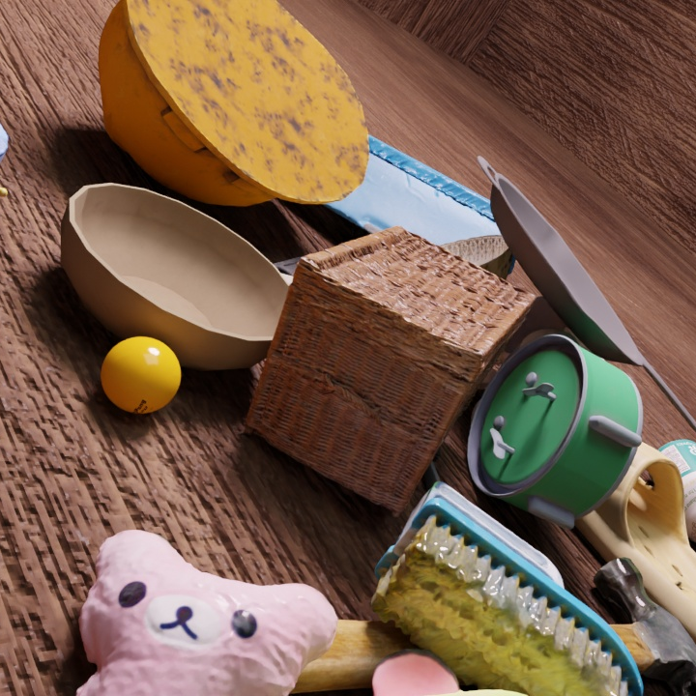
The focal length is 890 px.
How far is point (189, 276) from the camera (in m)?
0.519
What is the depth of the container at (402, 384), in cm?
56.5
